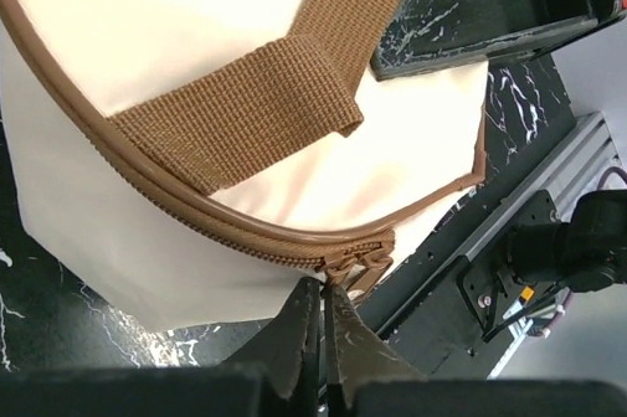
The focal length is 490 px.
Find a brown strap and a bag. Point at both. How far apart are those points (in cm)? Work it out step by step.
Brown strap: at (240, 119), depth ~ 11.5 cm
Bag: at (204, 52), depth ~ 12.2 cm
Difference in the image plane ~ 2.2 cm
Depth difference = 12.2 - 11.5 = 0.7 cm
Straight-line distance = sqrt(difference in the image plane**2 + depth difference**2) = sqrt(2.2**2 + 0.7**2) = 2.3 cm
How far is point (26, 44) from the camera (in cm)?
9.9
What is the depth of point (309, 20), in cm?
14.1
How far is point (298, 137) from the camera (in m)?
0.117
